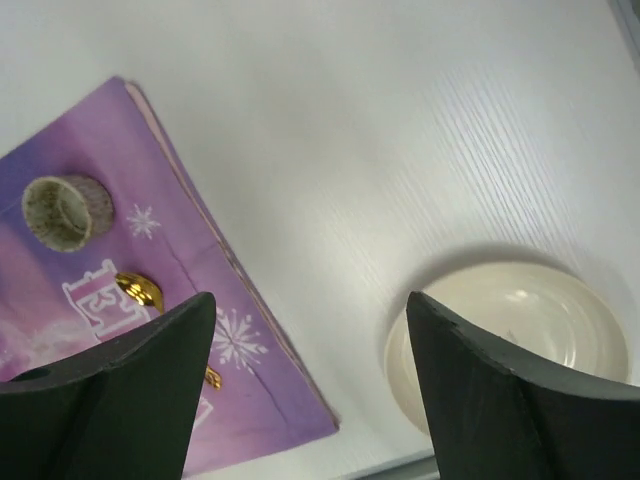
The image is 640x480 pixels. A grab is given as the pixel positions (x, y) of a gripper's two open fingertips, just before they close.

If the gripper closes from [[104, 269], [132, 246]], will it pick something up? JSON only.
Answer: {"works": false, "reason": "misses"}

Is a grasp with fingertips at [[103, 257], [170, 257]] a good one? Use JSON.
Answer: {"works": false, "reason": "misses"}

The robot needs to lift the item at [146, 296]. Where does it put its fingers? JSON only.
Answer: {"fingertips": [[127, 299], [157, 273]]}

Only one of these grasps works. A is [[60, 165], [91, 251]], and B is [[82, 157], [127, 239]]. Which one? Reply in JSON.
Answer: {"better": "A", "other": "slips"}

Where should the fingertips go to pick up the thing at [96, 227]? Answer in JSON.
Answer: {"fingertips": [[61, 164], [96, 250]]}

